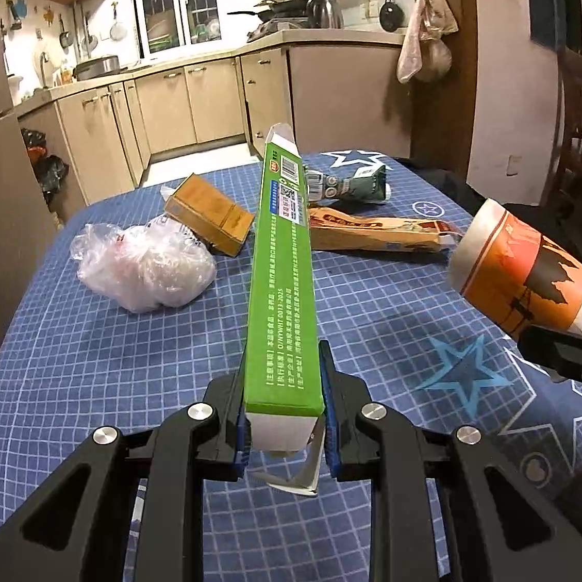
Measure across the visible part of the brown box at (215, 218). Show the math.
Actual span ≈ 8.9 cm
Edges: (176, 189), (245, 240)
Span in pixels = sqrt((245 - 176)^2 + (240 - 189)^2) = 86 px
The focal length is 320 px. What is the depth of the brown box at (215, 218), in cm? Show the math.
Depth = focal length * actual span / span in pixels = 320 * 8.9 / 86 = 33.1 cm
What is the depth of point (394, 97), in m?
1.05
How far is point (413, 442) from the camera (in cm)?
6.5
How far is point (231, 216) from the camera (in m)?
0.33
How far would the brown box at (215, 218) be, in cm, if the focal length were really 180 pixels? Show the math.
Depth = focal length * actual span / span in pixels = 180 * 8.9 / 86 = 18.6 cm
